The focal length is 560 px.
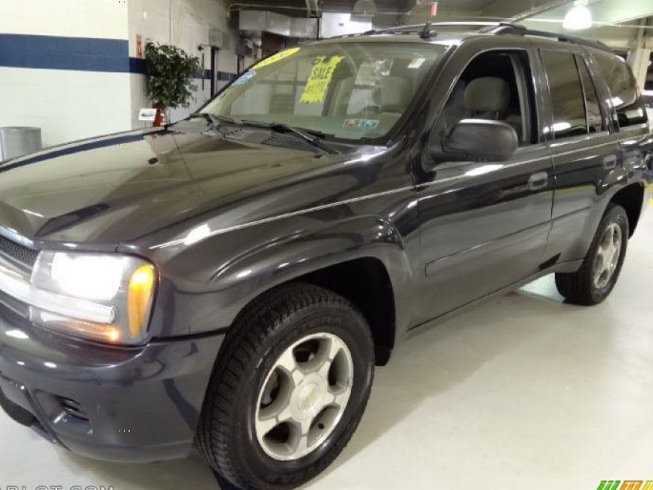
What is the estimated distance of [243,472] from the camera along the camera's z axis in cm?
172

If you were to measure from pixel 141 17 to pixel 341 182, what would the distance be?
649 cm

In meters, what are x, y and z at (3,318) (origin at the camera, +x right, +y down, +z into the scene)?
(-0.92, 0.21, 1.59)

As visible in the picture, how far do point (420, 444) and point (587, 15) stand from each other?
43.8 feet

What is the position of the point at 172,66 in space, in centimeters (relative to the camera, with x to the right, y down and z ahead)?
(-203, -235, 734)

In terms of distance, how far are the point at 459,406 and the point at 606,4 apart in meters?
13.1

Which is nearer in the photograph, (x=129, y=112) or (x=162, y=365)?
(x=162, y=365)

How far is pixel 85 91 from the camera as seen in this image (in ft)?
22.7

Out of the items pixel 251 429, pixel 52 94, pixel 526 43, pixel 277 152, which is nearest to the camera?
pixel 251 429

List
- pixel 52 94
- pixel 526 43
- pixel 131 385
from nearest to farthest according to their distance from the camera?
1. pixel 131 385
2. pixel 526 43
3. pixel 52 94

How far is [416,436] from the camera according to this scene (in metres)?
2.25

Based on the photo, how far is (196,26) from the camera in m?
10.1

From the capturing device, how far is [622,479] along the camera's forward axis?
2083mm

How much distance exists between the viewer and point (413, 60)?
238cm

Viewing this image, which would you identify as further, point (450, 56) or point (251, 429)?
point (450, 56)

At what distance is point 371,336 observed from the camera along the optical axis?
203 centimetres

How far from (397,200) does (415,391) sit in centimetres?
103

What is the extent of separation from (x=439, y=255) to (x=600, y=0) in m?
13.1

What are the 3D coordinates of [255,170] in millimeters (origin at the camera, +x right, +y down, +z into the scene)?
(-232, -246, 1841)

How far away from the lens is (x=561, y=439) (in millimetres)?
2285

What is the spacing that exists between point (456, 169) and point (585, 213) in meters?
1.24

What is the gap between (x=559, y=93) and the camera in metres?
2.83
